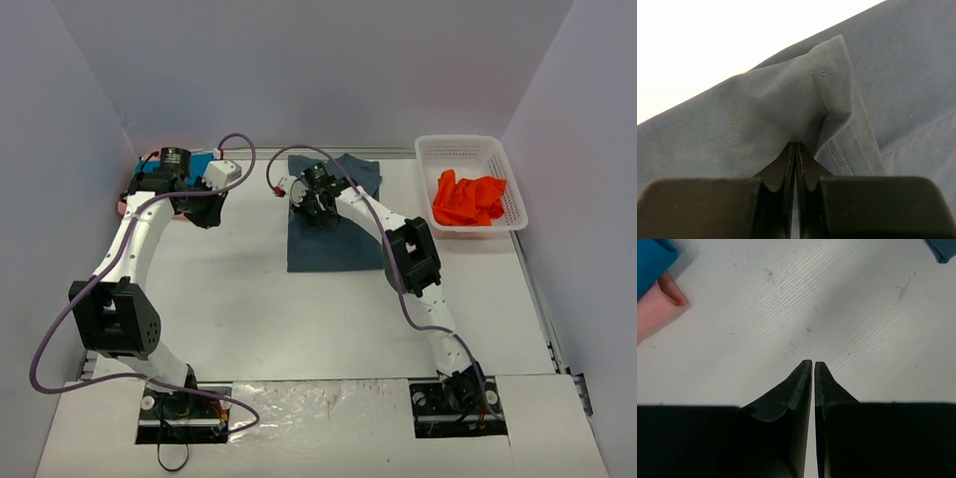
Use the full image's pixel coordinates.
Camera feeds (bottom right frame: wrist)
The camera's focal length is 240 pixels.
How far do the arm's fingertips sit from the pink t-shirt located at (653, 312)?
Distance from the claw tips to the pink t-shirt located at (653, 312) is estimated at 23.8cm.
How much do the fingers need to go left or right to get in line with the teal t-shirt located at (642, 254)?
Seen from the wrist camera, the teal t-shirt located at (642, 254) is offset from the fingertips by 17.8cm left.
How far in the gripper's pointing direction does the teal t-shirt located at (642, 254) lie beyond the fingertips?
Along the gripper's pointing direction, the teal t-shirt located at (642, 254) lies ahead of the fingertips by 13.7cm.
